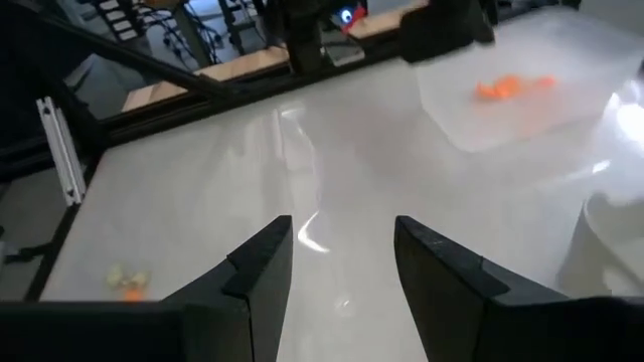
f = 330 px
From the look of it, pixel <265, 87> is five hundred ten millimetres from the camera.
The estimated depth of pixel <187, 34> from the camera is one thousand four hundred eighty-three millimetres.
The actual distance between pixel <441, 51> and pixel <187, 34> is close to one thousand five hundred fifteen millimetres.
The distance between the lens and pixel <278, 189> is three hundred seventy-seven millimetres.
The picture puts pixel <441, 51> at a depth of two hundred fifty-nine millimetres.
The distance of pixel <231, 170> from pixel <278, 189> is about eighty millimetres.
